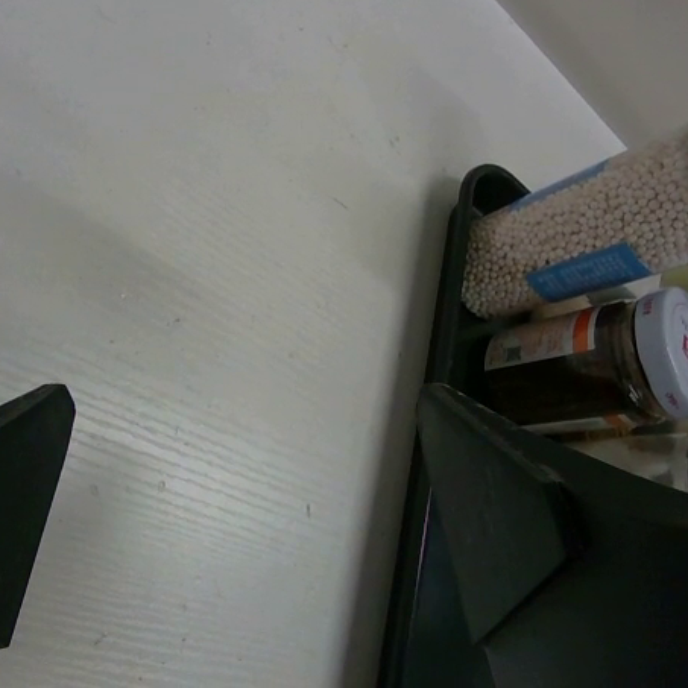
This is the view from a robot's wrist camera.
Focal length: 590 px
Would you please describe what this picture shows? A dark gripper is over a pale wood-grain surface, beside a black tray holding a dark jar and a clear container of small beige balls.
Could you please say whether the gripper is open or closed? The gripper is open.
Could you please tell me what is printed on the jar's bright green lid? The jar's lid is white, not green.
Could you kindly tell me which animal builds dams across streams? The beaver.
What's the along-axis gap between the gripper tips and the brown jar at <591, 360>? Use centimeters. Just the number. 8.4
